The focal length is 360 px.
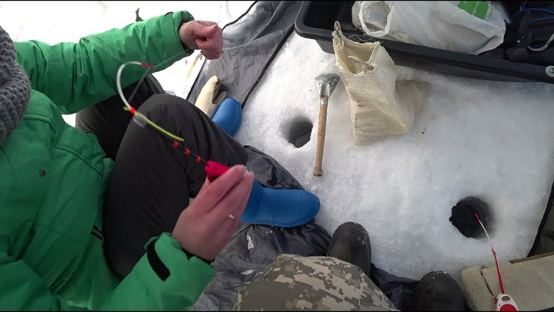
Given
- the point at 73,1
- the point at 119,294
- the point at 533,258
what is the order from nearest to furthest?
the point at 119,294, the point at 533,258, the point at 73,1

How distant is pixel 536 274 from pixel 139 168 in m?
0.79

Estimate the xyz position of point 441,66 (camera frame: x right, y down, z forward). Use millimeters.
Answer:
(394, -213, 867)

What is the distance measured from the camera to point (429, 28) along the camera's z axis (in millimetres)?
810

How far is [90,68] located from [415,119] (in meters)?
0.77

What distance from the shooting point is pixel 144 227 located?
664 millimetres

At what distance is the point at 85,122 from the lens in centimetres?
86

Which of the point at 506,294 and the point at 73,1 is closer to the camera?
the point at 506,294

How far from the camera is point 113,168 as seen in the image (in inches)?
28.7

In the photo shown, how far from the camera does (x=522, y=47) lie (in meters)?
0.81

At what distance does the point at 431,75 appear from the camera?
0.94 metres

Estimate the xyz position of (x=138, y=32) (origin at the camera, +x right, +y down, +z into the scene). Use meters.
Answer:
(-0.30, -0.26, 0.78)

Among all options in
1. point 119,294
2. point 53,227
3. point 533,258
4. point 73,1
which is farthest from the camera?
point 73,1

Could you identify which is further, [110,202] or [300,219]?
[300,219]

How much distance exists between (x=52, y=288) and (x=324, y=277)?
486mm

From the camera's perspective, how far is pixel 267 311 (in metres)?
0.49

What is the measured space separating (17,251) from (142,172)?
22 centimetres

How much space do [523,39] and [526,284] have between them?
0.53m

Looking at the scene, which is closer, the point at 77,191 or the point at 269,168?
the point at 77,191

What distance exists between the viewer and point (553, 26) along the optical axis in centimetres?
83

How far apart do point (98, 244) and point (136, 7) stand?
115 cm

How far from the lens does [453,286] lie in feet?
2.35

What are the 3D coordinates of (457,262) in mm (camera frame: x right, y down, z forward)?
(403, 238, 811)
